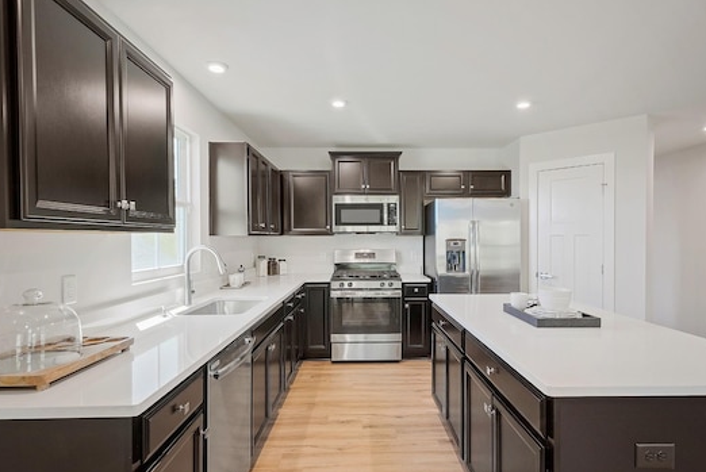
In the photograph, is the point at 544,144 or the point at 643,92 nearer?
the point at 643,92

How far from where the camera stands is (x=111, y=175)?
142 centimetres

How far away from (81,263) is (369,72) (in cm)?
209

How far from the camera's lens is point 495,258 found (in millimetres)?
3965

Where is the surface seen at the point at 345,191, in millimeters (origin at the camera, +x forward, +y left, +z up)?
(4404, 78, 540)

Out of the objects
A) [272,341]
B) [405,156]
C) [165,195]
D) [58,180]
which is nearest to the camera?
[58,180]

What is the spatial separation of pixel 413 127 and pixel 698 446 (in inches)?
135

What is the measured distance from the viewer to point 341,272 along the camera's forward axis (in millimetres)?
4570

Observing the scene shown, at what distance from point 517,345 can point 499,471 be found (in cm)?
54

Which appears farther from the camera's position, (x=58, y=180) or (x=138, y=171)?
(x=138, y=171)

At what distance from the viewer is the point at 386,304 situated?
13.2 feet

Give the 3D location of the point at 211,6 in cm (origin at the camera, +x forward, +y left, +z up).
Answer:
(190, 72, 118)

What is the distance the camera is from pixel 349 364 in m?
4.01

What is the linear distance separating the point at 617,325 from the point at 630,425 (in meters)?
0.87

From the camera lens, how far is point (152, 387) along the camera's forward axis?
1.14m

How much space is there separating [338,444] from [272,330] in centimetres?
90

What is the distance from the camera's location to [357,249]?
4817 mm

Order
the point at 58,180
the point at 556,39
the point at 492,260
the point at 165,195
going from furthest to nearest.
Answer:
1. the point at 492,260
2. the point at 556,39
3. the point at 165,195
4. the point at 58,180

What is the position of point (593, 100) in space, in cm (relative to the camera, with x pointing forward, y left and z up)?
(309, -212, 119)

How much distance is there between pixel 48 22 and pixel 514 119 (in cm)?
362

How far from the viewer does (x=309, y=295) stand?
4081mm

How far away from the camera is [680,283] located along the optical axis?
4601mm

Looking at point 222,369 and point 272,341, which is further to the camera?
point 272,341
